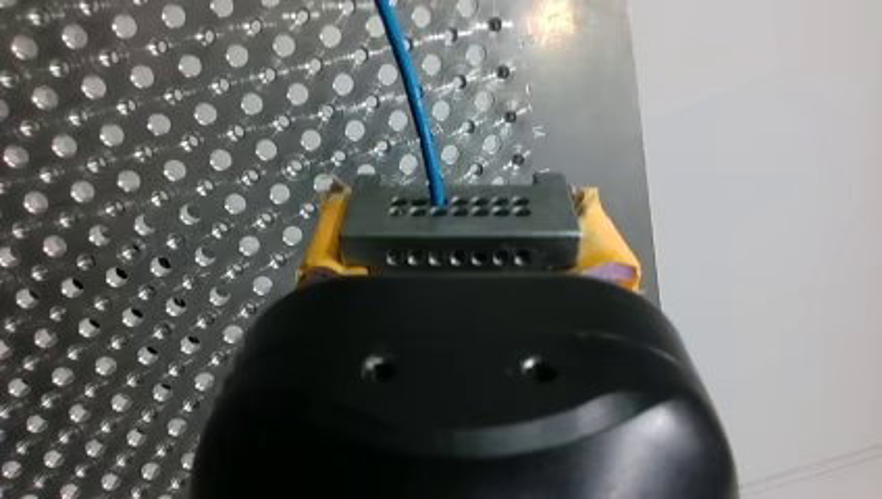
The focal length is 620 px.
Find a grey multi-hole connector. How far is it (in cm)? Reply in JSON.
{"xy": [500, 227], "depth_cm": 11.3}
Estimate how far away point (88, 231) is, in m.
0.276
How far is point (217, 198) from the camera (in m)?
0.280
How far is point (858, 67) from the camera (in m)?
1.018
